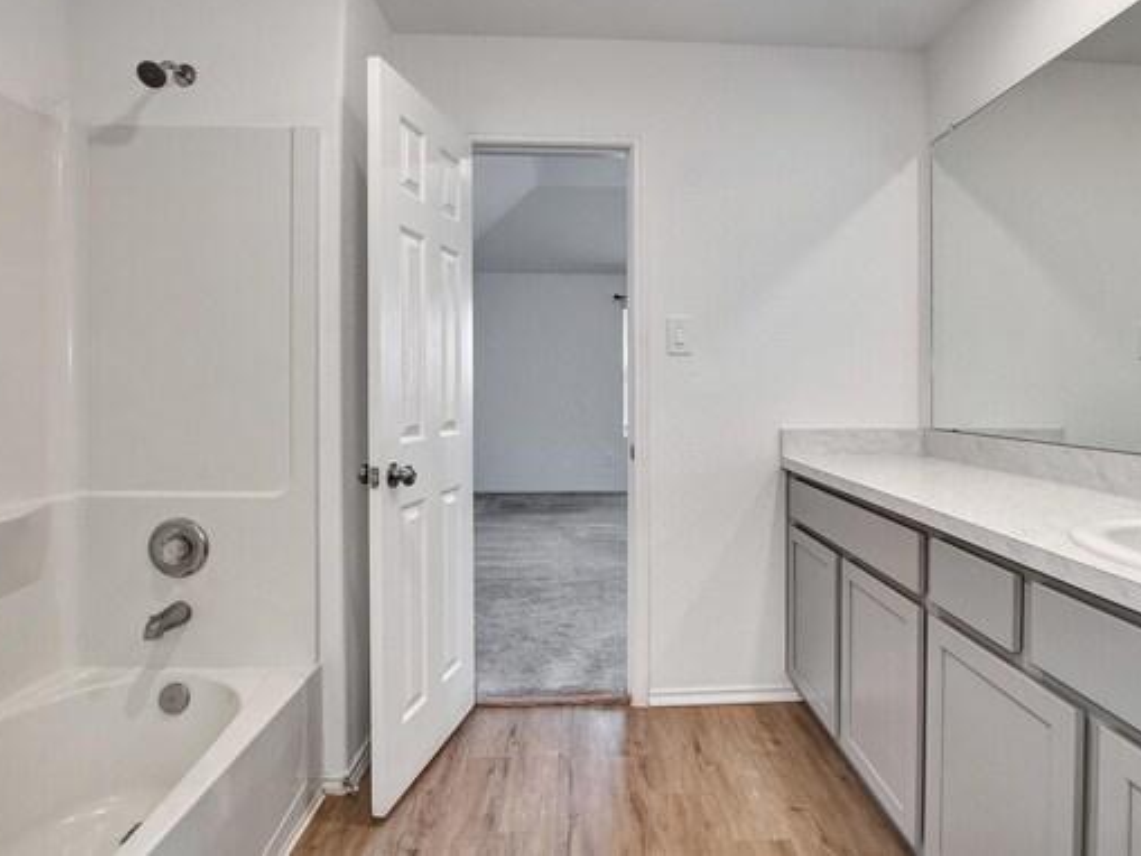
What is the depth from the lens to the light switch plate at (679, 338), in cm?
225.2
